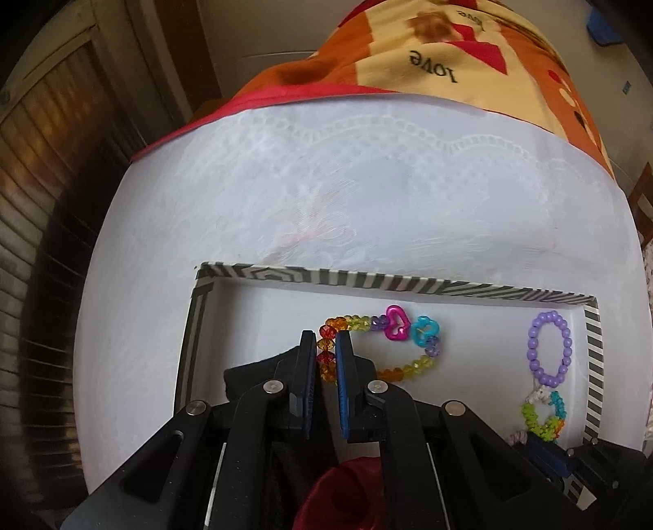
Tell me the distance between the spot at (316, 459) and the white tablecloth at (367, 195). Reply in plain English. It comes to 16.4 cm.
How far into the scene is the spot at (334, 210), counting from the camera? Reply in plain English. 16.8 cm, roughly.
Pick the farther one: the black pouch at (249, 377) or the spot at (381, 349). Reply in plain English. The spot at (381, 349) is further.
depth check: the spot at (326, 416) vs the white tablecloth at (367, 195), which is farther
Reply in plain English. The white tablecloth at (367, 195) is the farther one.
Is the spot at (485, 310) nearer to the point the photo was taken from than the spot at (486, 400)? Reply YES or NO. NO.
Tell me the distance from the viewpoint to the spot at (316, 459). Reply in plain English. About 9.9 cm.
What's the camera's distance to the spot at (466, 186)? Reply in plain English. 16.4 cm from the camera.
